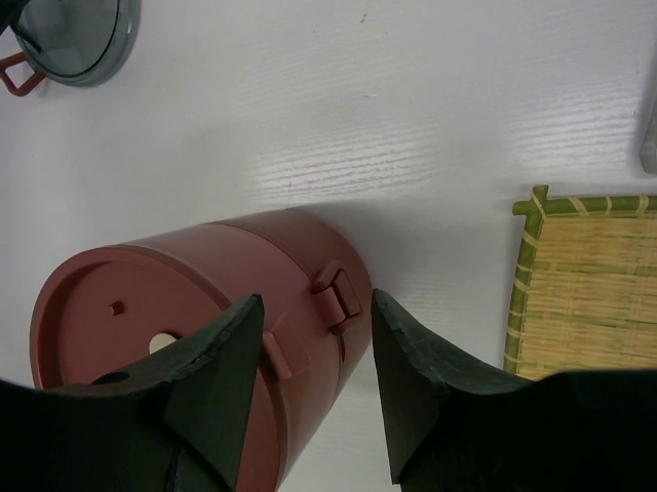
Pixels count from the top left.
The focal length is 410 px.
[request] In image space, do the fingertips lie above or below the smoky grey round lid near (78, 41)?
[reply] Below
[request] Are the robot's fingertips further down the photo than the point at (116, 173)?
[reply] Yes
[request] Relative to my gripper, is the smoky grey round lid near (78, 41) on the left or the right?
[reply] Left
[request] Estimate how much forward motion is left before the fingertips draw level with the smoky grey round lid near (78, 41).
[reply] 27.8 cm
